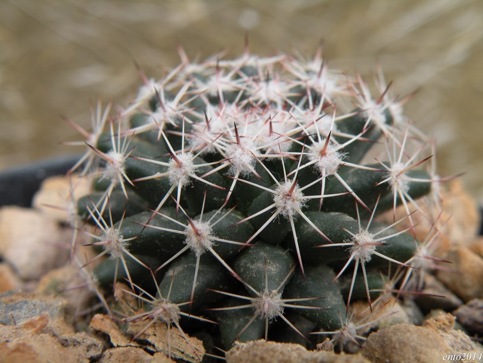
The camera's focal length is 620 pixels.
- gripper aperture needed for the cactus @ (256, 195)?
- Looks like 3.3 centimeters.
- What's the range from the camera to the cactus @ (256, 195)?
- It's 5.6 centimeters away.
